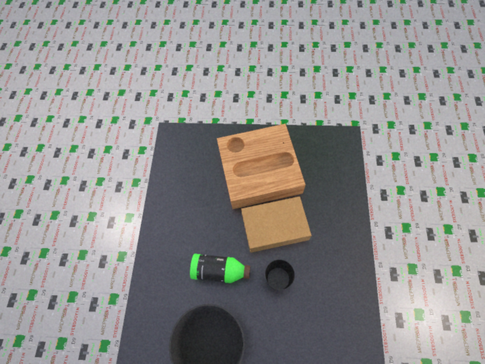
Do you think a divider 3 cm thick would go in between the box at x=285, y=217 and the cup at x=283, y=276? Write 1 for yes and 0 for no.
1
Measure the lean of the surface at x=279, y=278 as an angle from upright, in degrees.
Approx. 90 deg
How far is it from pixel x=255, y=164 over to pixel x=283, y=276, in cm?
Approx. 29 cm
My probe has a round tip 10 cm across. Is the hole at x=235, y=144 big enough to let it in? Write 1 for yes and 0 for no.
0
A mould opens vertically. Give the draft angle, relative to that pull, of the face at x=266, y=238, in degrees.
Approx. 90 deg
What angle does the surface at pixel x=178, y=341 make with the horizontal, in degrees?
Approx. 85 deg
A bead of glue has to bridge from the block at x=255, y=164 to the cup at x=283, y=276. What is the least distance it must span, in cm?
Approx. 17 cm
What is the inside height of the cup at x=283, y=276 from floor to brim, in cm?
Approx. 7 cm
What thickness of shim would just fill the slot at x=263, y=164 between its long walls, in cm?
Approx. 4 cm
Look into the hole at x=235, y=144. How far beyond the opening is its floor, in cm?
Approx. 2 cm
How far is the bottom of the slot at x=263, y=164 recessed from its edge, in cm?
Approx. 2 cm
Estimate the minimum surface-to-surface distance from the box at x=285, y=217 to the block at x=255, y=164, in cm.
Approx. 2 cm
